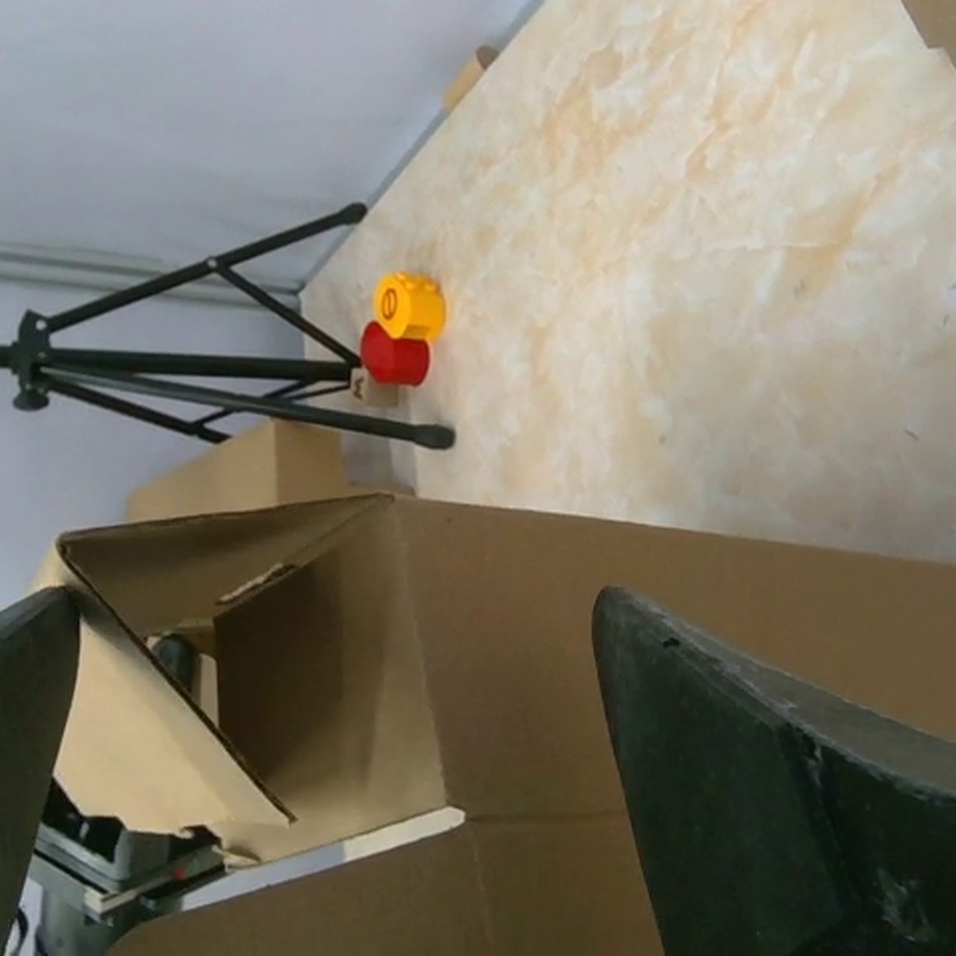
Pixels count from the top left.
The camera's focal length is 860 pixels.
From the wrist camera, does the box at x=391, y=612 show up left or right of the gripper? right
